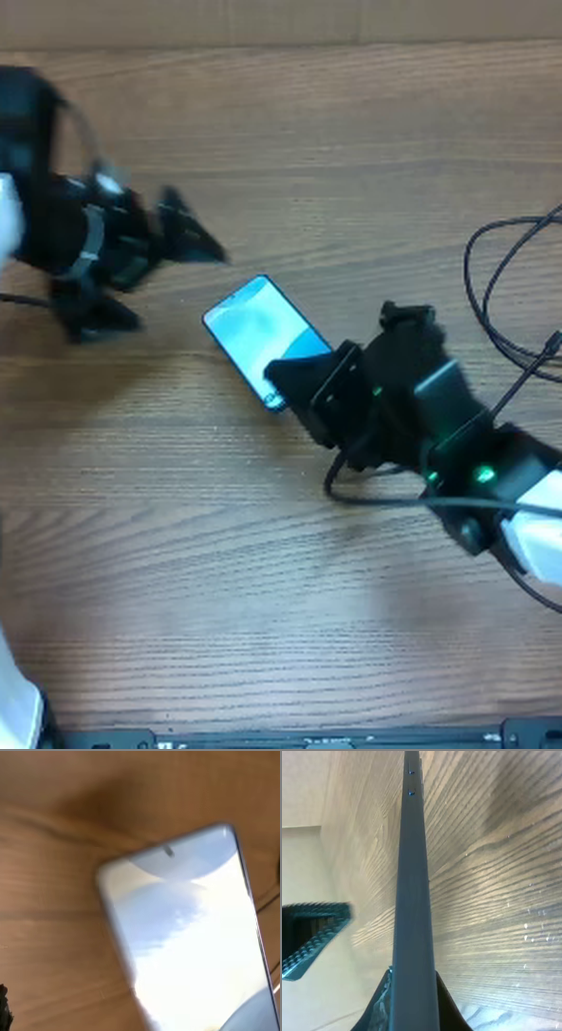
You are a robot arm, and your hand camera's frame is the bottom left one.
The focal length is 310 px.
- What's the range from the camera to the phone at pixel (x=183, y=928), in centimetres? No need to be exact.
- 15cm
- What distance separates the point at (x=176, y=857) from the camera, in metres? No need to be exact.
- 0.15m
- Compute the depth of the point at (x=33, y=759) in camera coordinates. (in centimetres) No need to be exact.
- 18cm
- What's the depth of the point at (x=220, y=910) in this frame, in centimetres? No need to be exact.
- 16cm
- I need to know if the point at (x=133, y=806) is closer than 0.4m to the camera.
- Yes
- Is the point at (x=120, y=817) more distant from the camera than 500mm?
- No
